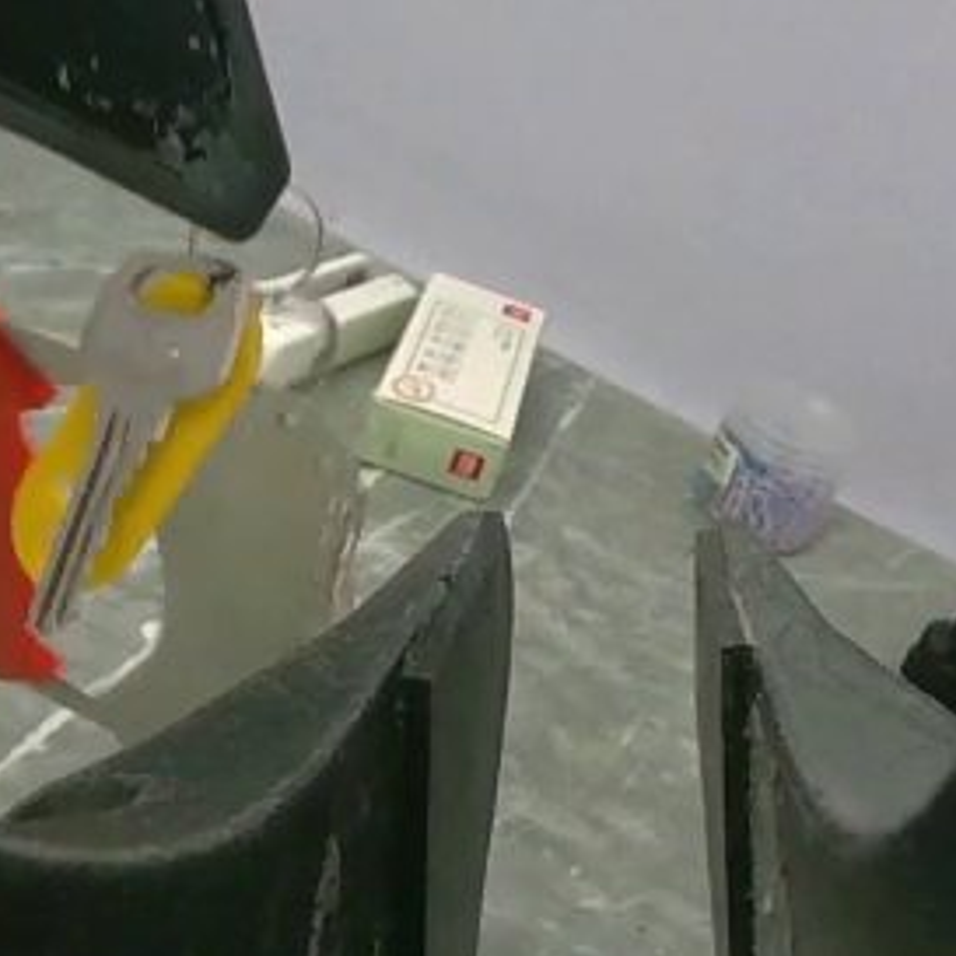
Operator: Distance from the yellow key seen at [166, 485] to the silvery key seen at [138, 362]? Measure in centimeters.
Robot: 1.6 cm
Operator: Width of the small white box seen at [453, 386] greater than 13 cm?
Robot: no
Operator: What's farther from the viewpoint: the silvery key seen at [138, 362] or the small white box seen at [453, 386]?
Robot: the small white box
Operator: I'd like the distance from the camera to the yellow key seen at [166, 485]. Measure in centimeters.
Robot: 17.0 cm
